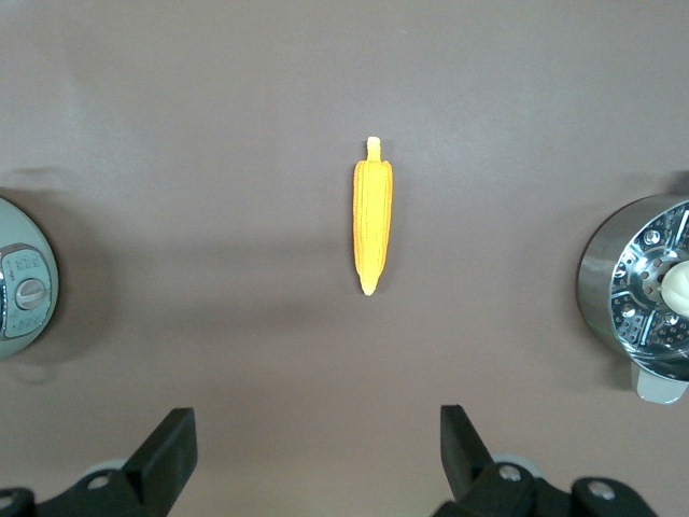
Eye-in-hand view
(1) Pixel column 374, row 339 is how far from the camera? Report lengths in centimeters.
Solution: About 61.5 centimeters.
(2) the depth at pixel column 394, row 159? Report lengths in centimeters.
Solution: Its depth is about 56.8 centimeters.
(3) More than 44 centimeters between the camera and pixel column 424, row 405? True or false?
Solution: true
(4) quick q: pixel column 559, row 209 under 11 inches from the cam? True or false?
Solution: false
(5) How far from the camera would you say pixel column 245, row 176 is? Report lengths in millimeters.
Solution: Estimated at 579 millimeters.
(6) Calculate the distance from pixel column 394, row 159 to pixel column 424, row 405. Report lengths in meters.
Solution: About 0.366 meters, straight-line.
